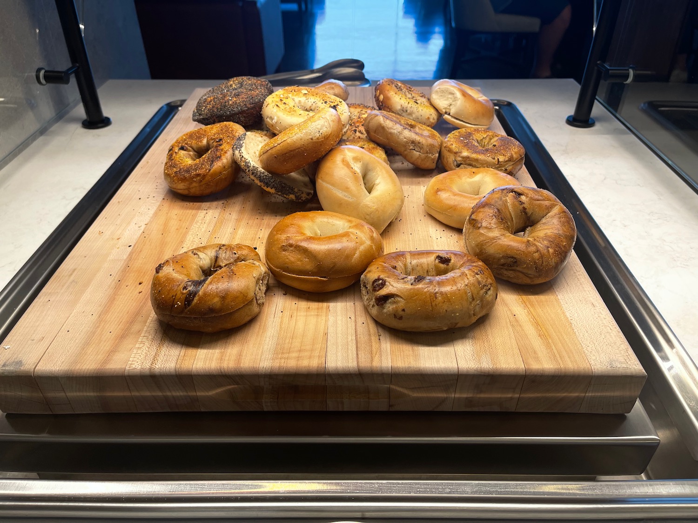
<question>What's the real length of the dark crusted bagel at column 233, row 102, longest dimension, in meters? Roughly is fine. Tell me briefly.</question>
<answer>close to 0.10 m</answer>
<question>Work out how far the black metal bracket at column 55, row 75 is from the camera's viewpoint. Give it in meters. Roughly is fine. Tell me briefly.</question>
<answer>Maybe 0.90 m.</answer>
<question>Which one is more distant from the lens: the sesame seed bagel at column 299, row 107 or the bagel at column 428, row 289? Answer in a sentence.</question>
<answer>The sesame seed bagel sits farther back.</answer>
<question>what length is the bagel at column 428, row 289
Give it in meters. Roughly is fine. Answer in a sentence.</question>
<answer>It's about 0.11 m long.</answer>
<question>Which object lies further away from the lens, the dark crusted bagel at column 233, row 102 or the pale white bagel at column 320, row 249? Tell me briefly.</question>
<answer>The dark crusted bagel.</answer>
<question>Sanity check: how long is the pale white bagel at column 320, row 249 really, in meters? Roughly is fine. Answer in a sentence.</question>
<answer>I'd say 0.11 m.</answer>
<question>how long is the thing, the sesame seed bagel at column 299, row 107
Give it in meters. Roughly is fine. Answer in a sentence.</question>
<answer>I make the sesame seed bagel at column 299, row 107 about 0.09 m.</answer>
